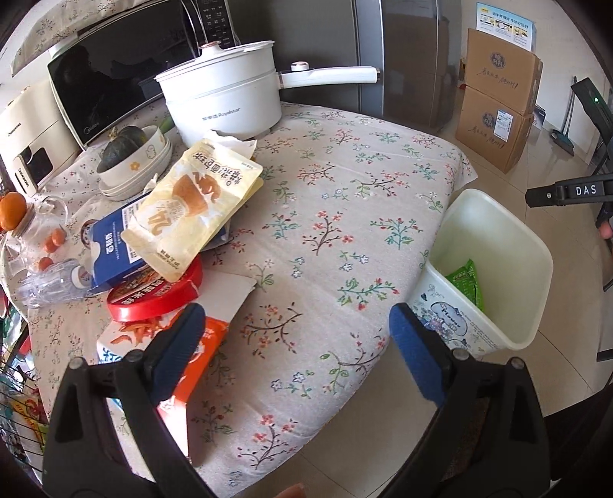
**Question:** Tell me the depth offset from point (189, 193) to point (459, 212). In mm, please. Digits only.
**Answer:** 115

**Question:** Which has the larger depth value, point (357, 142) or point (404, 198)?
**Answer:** point (357, 142)

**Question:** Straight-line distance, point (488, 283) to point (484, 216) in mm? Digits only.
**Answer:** 153

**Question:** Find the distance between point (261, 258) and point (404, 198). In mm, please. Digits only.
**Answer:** 182

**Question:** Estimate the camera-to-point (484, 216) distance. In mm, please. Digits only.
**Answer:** 330

